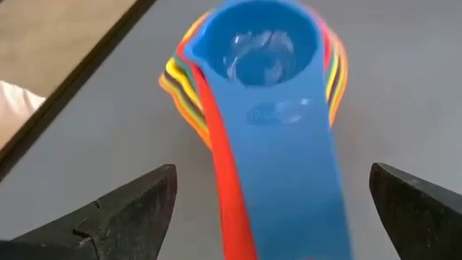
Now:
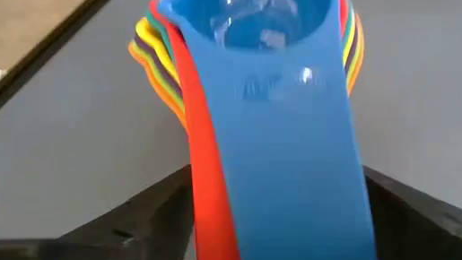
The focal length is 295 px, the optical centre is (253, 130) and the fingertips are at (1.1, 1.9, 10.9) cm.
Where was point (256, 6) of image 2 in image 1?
[258, 44]
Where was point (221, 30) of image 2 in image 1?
[232, 64]
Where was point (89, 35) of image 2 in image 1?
[116, 61]
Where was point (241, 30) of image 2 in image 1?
[248, 65]
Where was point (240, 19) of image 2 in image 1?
[247, 54]
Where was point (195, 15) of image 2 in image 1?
[211, 55]
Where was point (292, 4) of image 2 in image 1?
[288, 42]
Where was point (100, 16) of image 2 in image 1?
[124, 42]
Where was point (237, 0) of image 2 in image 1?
[243, 39]
